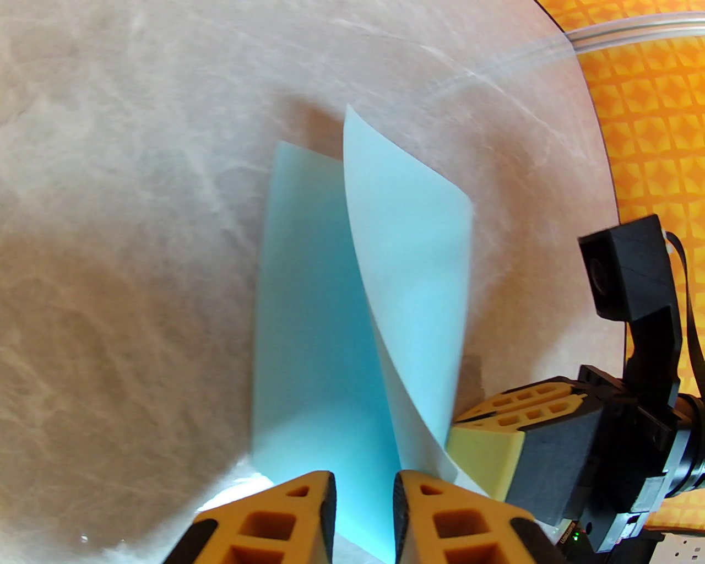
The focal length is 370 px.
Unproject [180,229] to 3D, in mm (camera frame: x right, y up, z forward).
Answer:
(-47, 18, 91)

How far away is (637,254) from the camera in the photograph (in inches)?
4.64

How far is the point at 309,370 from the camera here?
0.382 ft

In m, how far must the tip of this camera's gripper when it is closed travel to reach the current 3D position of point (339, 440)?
0.032

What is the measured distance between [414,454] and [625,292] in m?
0.109

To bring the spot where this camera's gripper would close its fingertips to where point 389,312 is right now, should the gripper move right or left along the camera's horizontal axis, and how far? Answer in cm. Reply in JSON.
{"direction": "right", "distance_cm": 1.8}

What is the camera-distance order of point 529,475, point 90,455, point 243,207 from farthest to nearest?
point 529,475
point 243,207
point 90,455

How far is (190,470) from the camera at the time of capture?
0.296ft

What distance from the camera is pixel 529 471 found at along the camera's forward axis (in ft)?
0.404

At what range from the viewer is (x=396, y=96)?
0.143 metres

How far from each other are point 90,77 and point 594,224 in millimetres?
429

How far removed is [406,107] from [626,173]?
55.9 cm

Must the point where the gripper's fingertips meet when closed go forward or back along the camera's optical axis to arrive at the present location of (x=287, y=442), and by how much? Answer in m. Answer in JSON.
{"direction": "forward", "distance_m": 0.019}

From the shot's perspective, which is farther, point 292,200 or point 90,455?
point 292,200

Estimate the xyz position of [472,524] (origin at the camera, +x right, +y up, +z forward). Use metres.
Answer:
(0.026, -0.050, 0.066)

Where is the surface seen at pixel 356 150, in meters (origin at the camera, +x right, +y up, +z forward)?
(0.001, 0.053, 0.128)

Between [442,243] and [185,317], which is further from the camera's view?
[442,243]

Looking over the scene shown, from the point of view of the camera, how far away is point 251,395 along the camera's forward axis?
0.341 ft

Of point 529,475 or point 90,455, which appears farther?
point 529,475

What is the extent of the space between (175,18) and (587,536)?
0.259m

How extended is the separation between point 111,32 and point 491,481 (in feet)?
0.699

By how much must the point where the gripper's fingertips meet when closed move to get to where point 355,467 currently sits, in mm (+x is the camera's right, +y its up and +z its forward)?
(6, -18, 35)

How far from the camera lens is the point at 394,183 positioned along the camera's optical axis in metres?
0.138

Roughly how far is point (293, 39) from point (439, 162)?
8.5 centimetres

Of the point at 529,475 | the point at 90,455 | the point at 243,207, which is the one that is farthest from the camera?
the point at 529,475

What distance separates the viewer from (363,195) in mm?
128

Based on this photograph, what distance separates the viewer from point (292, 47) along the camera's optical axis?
4.37 inches
